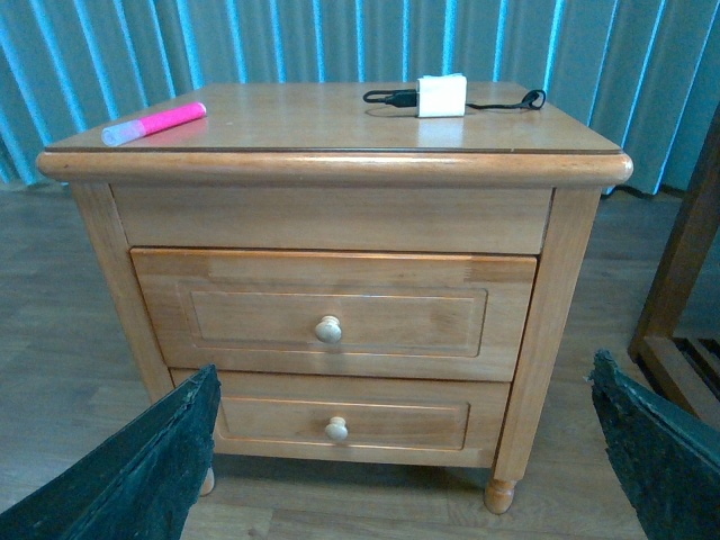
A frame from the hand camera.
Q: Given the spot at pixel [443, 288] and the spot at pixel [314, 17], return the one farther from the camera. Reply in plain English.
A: The spot at pixel [314, 17] is further away.
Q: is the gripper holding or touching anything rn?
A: No, nothing
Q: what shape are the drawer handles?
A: Round knobs
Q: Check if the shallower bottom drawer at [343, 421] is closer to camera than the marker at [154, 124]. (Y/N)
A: N
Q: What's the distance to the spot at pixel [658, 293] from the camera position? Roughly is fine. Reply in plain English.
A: Roughly 83 centimetres from the viewpoint.
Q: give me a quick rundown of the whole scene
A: A light wooden cabinet with two closed drawers stands on a grey plank floor in front of a blue-green curtain. On top are a pink and pale blue marker-like stick and a white block-shaped item with a black cable. Two dark gripper fingers show at the bottom corners.
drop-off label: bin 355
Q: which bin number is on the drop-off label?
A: 355
